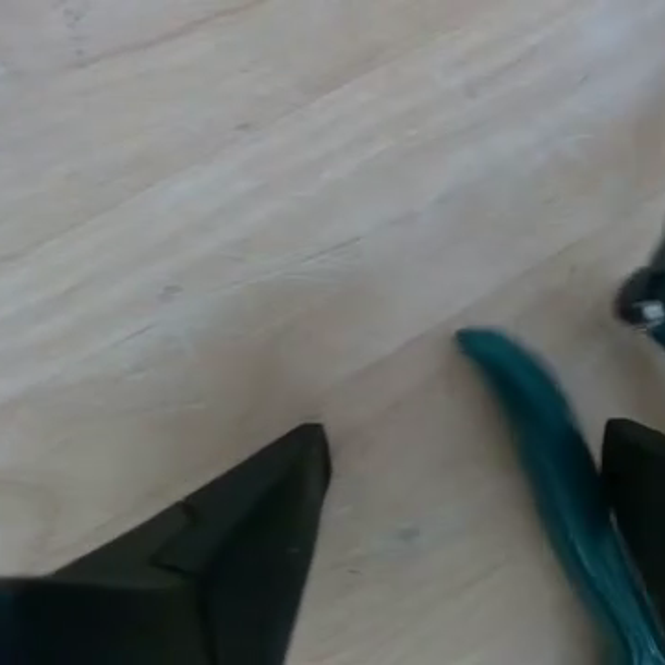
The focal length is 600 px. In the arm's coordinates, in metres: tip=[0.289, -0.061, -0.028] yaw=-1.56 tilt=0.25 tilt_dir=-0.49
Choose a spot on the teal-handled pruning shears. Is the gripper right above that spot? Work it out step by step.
Teal-handled pruning shears: pixel (580, 483)
Where the gripper would land: (455, 442)
Error right in the image ≈ 0.015 m
Error up in the image ≈ 0.000 m
Image right, in the arm's axes = (cos(yaw), sin(yaw)) = (cos(-1.56), sin(-1.56)) = (0.011, -1.000)
Image up, in the arm's axes = (-sin(yaw), cos(yaw)) = (1.000, 0.011)
Move = error right × image right + error up × image up = 0.015 × (0.011, -1.000) + 0.000 × (1.000, 0.011) = (0.000, -0.015) m
New position = tip + move = (0.289, -0.061) + (0.000, -0.015) = (0.289, -0.076) m
Distance to move = √(0.000² + (-0.015)²) = 0.015 m
Lined up (within 0.02 m)? 0.015 < 0.02, so yes
